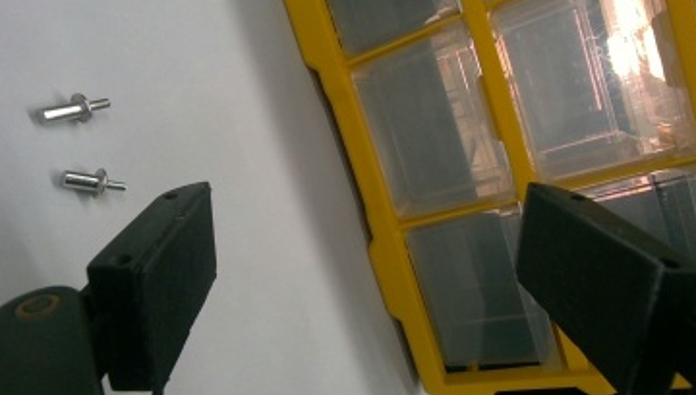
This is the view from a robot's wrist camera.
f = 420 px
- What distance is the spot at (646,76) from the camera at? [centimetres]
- I'd estimate 24.6 centimetres.
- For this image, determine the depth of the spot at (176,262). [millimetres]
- 77 millimetres or so.
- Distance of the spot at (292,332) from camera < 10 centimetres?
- No.
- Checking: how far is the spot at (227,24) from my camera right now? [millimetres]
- Maybe 214 millimetres.
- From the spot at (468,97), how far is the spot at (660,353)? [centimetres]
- 22.3 centimetres or so.
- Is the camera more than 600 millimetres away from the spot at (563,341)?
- No.
